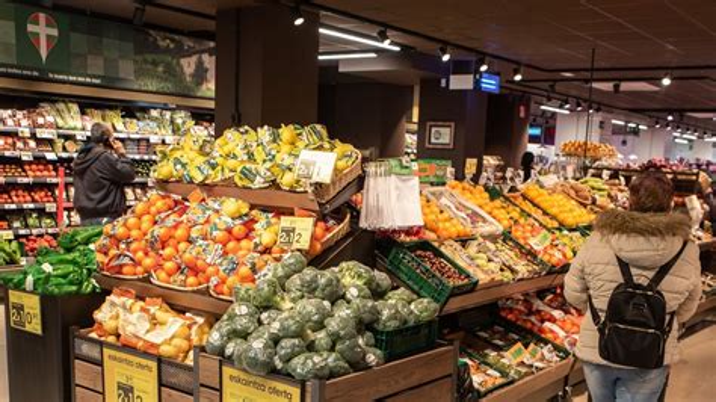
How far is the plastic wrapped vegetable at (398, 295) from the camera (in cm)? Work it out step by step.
Edges: (384, 295), (417, 298)
Real size ≈ 14.6 cm
Size in pixels = sqrt((417 - 384)^2 + (298 - 295)^2) = 33 px
Focal length ≈ 660 px
Depth = focal length * real size / size in pixels = 660 * 14.6 / 33 = 292.0 cm
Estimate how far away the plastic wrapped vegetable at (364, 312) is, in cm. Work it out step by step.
Edges: (357, 298), (374, 321)
Real size ≈ 11.4 cm
Size in pixels = sqrt((374 - 357)^2 + (321 - 298)^2) = 29 px
Depth = focal length * real size / size in pixels = 660 * 11.4 / 29 = 259.4 cm
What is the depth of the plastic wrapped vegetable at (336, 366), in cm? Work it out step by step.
Edges: (331, 351), (340, 376)
Real size ≈ 9.4 cm
Size in pixels = sqrt((340 - 331)^2 + (376 - 351)^2) = 27 px
Depth = focal length * real size / size in pixels = 660 * 9.4 / 27 = 229.8 cm
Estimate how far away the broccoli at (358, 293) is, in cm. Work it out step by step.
Edges: (344, 294), (370, 291)
Real size ≈ 11.0 cm
Size in pixels = sqrt((370 - 344)^2 + (294 - 291)^2) = 26 px
Depth = focal length * real size / size in pixels = 660 * 11.0 / 26 = 279.2 cm
